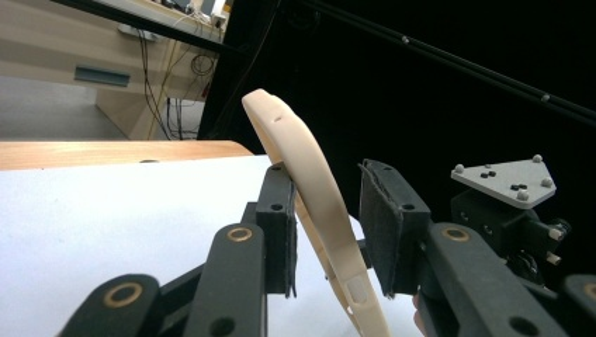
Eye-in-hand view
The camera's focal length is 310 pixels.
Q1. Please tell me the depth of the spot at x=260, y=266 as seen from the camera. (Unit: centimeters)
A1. About 5.9 cm

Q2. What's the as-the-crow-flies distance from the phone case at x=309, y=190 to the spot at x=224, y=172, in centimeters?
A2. About 43.5 cm

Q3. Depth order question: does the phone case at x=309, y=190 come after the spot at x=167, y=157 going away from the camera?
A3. No

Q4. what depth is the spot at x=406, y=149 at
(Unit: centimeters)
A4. About 121.4 cm

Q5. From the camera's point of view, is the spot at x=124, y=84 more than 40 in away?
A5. Yes

